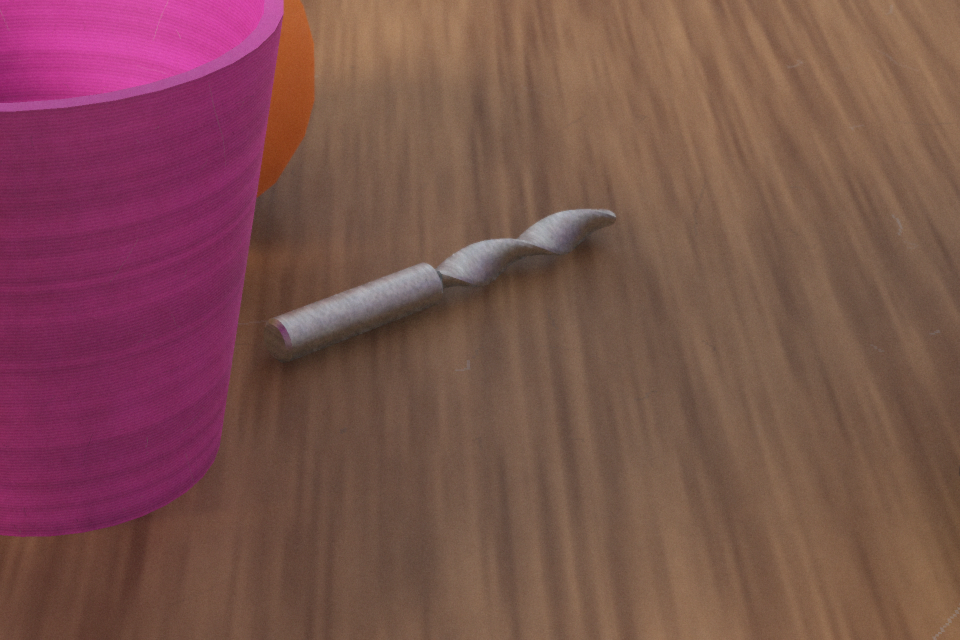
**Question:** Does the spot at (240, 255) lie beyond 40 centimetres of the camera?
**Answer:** No.

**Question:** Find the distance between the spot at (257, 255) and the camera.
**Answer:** Roughly 42.8 centimetres.

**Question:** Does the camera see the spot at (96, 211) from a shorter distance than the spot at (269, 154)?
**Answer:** Yes.

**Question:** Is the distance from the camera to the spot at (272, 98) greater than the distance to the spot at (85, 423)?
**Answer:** Yes.

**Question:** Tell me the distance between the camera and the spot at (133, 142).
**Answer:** Roughly 30.3 centimetres.

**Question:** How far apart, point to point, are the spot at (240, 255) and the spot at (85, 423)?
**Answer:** Roughly 3.6 centimetres.

